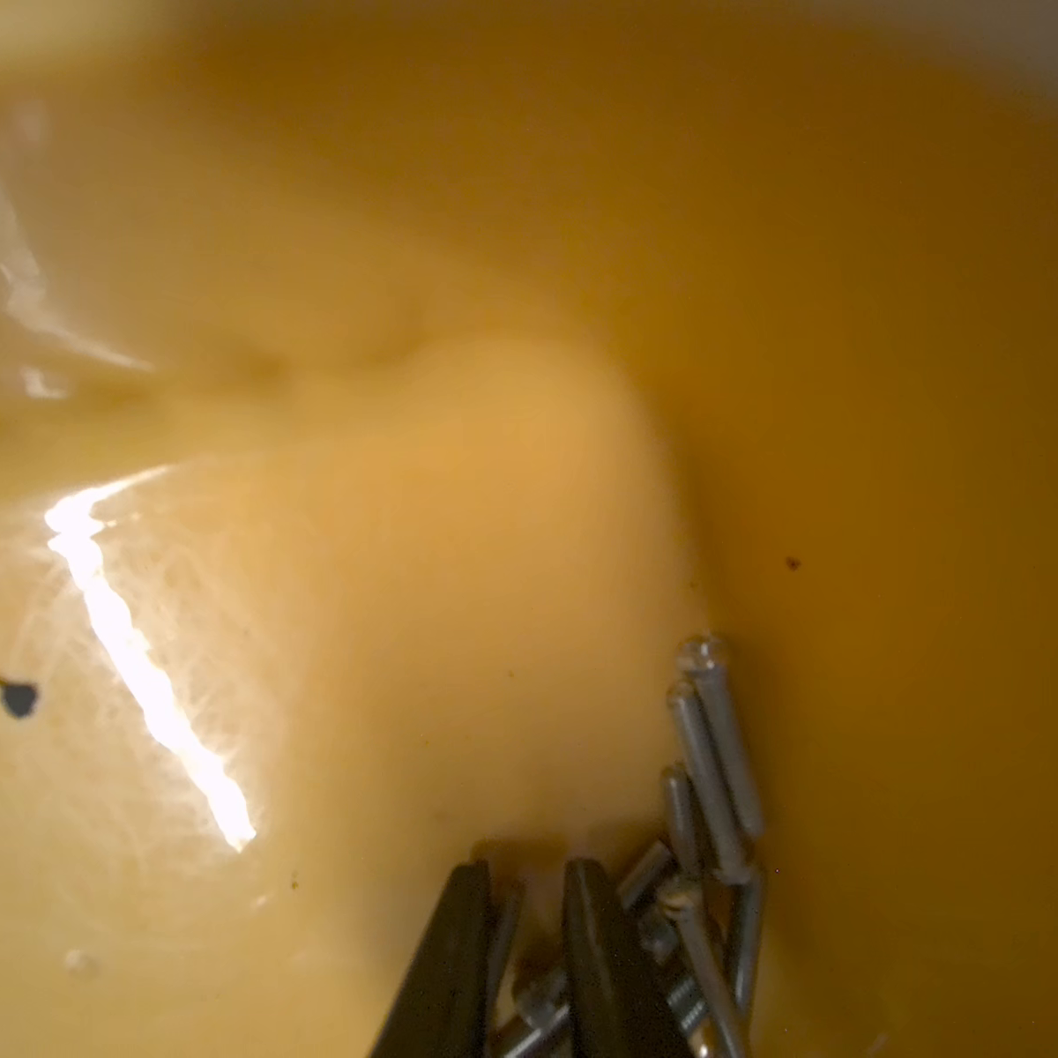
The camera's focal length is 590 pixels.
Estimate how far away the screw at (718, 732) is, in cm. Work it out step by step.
Physical size: about 3.1 cm
Edge pixels: (697, 637), (739, 823)
Size in the image = sqrt((739 - 697)^2 + (823 - 637)^2) = 191 px
Depth = focal length * physical size / size in the image = 590 * 3.1 / 191 = 9.6 cm
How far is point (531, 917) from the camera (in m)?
0.100
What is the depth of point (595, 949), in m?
0.073
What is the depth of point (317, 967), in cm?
9.9
